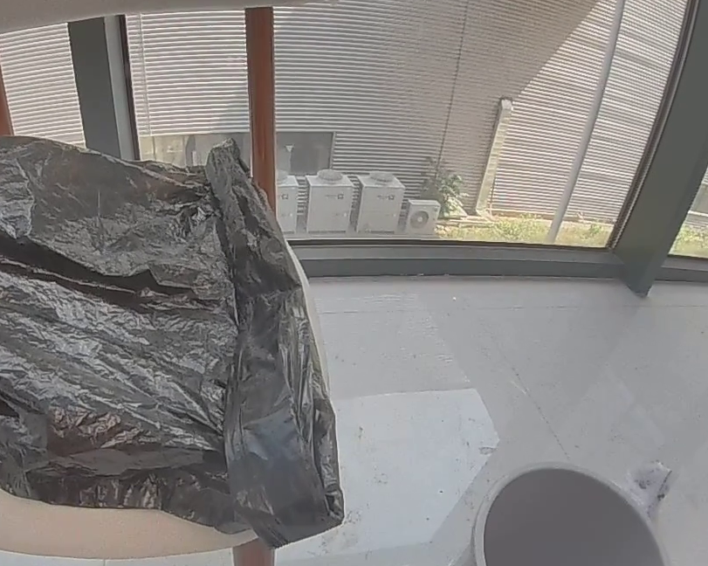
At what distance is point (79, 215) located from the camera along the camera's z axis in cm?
26.5

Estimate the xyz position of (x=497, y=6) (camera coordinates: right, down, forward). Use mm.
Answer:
(344, -624, 982)

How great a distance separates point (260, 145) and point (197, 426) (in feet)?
1.244

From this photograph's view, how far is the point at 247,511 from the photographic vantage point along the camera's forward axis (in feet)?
0.477

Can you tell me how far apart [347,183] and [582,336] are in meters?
0.696

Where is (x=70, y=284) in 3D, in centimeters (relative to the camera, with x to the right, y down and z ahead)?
(-16.2, -0.4, 22.9)

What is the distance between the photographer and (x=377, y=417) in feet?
2.610

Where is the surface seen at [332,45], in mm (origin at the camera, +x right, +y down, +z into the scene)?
(-28, -501, 931)

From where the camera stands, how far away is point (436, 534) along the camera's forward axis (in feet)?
2.048

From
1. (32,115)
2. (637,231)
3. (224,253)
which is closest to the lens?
(224,253)

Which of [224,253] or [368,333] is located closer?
[224,253]

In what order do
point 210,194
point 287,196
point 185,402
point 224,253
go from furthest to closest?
point 287,196
point 210,194
point 224,253
point 185,402

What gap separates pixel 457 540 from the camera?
623mm

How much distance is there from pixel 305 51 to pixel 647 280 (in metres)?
1.193

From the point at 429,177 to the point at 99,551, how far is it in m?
1.120

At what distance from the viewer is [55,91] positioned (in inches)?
29.05

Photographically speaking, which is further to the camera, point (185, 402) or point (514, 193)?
point (514, 193)

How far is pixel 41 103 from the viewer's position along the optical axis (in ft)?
2.424

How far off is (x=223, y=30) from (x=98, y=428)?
3.001ft

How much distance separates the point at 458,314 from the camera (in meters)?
1.109

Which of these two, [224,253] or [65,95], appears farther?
[65,95]

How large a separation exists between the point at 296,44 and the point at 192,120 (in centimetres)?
26.9

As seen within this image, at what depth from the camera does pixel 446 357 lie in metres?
0.969
